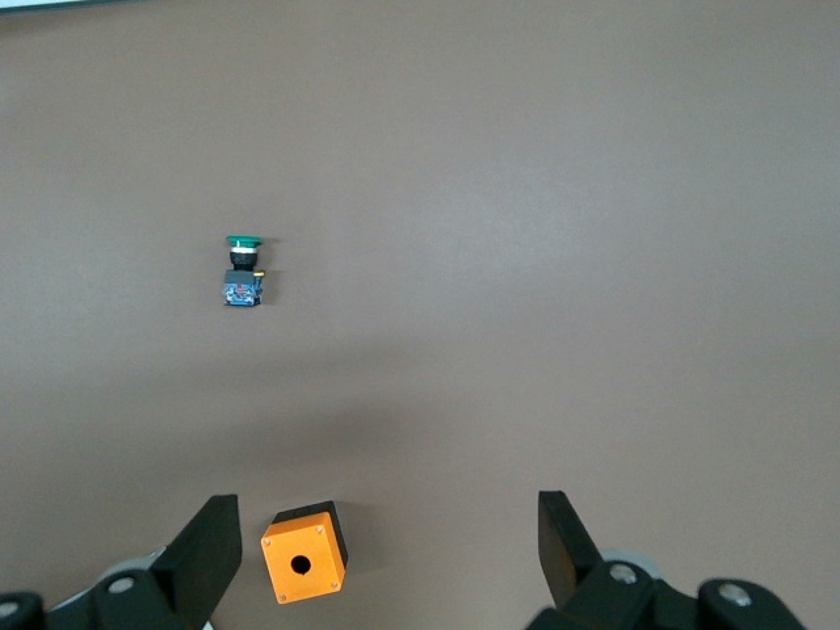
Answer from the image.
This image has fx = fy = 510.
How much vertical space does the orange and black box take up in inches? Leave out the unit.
2.4
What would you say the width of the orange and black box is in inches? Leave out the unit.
3.4
